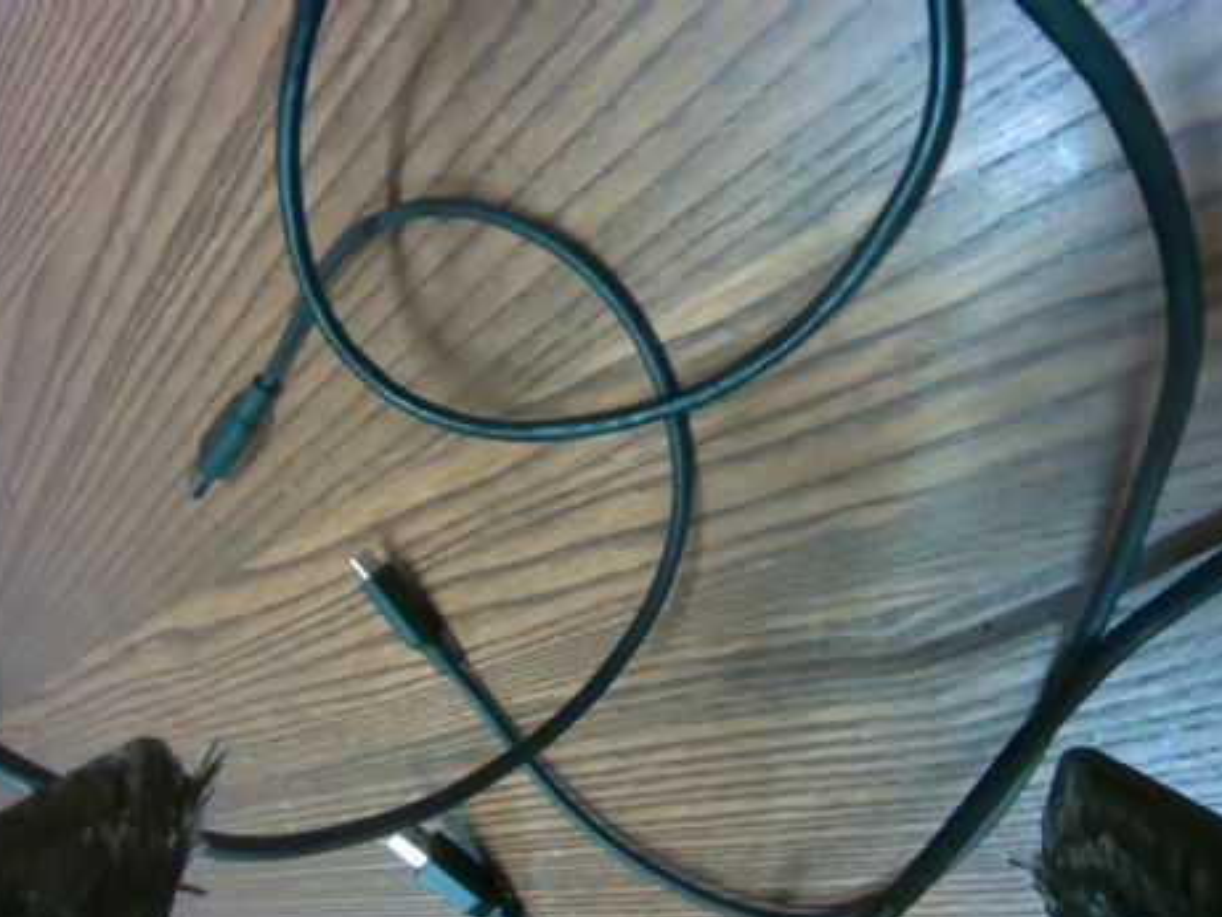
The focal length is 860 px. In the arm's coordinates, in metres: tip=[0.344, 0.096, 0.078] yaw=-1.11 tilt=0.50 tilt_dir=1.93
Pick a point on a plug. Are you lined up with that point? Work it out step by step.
Plug: at (229, 438)
Spot straight below the gripper: (851, 504)
Offset right in the image ≈ -0.176 m
Offset up in the image ≈ -0.014 m (as if seen from straight overhead; perspective puts the point's pixel above the landing spot)
Image right, in the arm's axes = (cos(yaw), sin(yaw)) = (cos(-1.11), sin(-1.11)) = (0.445, -0.896)
Image up, in the arm's axes = (-sin(yaw), cos(yaw)) = (0.896, 0.445)
Move = offset right * image right + offset up * image up = -0.176 * (0.445, -0.896) + (-0.014) * (0.896, 0.445) = (-0.091, 0.151) m
Goal = tip + move = (0.344, 0.096) + (-0.091, 0.151) = (0.253, 0.247) m
Length of the move = sqrt((-0.091)^2 + 0.151^2) = 0.176 m
Lined up (within 0.02 m)? 0.176 >= 0.02, so no
